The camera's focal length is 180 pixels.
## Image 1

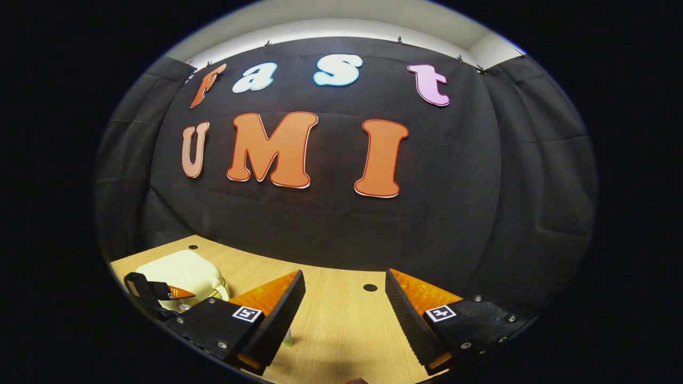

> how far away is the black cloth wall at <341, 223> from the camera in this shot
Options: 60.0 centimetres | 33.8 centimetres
60.0 centimetres
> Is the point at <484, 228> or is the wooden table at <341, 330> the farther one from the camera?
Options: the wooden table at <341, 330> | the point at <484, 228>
the point at <484, 228>
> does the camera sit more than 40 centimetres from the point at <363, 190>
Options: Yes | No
Yes
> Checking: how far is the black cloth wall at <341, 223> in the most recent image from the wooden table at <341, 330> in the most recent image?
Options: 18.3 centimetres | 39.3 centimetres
39.3 centimetres
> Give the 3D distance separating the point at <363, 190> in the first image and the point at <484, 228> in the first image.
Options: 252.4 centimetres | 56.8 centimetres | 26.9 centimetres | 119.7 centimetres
56.8 centimetres
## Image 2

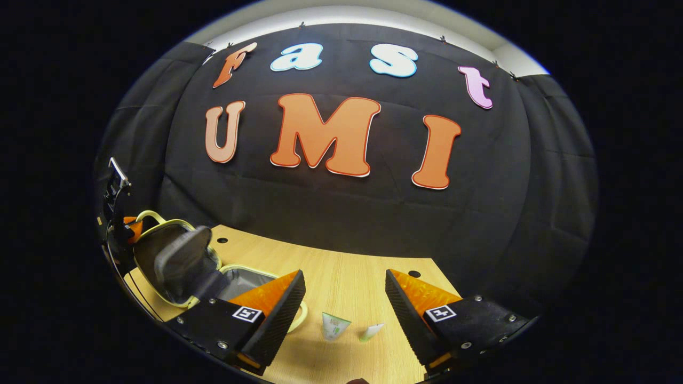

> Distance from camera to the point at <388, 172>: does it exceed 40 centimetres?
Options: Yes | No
Yes
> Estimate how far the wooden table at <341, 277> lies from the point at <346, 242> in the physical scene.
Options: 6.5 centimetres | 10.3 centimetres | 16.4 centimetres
16.4 centimetres
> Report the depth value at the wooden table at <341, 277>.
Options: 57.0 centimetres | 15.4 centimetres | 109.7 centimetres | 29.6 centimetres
57.0 centimetres
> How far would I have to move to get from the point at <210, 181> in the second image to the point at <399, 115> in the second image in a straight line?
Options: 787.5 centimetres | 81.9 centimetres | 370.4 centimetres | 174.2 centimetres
81.9 centimetres
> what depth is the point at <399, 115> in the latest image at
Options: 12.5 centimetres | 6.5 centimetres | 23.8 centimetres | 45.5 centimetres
45.5 centimetres
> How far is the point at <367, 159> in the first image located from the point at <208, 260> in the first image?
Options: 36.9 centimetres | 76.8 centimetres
76.8 centimetres
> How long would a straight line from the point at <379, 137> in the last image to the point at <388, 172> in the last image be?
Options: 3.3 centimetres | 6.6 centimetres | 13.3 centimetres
13.3 centimetres
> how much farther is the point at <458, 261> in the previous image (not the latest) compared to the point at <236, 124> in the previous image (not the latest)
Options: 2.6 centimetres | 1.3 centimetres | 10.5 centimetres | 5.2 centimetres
10.5 centimetres
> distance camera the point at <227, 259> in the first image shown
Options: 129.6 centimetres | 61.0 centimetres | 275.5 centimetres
61.0 centimetres
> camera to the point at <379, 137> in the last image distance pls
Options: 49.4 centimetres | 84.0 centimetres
49.4 centimetres
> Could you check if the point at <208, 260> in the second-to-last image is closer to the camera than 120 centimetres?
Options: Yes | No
Yes
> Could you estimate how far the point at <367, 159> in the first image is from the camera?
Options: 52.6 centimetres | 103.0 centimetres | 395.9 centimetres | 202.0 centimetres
52.6 centimetres
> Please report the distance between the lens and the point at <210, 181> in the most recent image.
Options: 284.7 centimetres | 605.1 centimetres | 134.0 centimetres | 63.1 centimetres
63.1 centimetres
